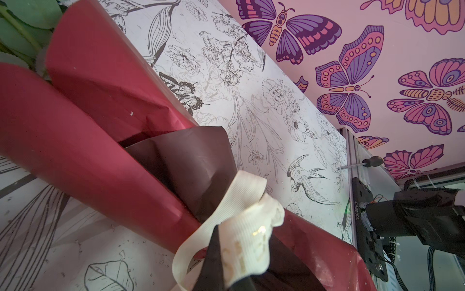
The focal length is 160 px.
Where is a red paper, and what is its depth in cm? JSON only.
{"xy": [52, 140], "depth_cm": 10.3}
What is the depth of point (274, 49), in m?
0.540
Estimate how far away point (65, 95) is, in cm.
11.1
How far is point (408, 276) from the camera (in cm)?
36.2
